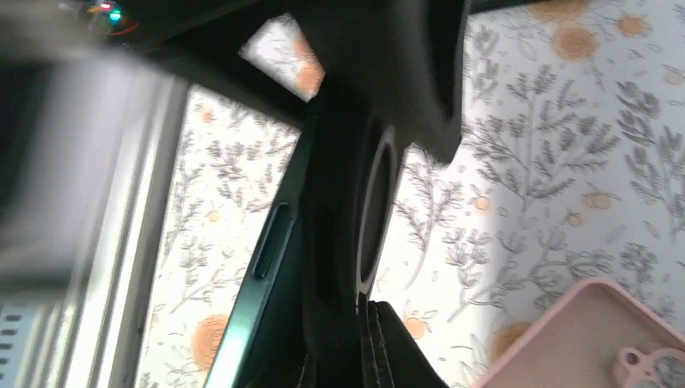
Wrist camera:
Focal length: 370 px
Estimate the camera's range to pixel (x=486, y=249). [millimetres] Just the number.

238

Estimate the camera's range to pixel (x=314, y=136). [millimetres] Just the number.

83

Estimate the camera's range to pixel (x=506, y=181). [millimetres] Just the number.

248

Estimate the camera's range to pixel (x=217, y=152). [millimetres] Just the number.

316

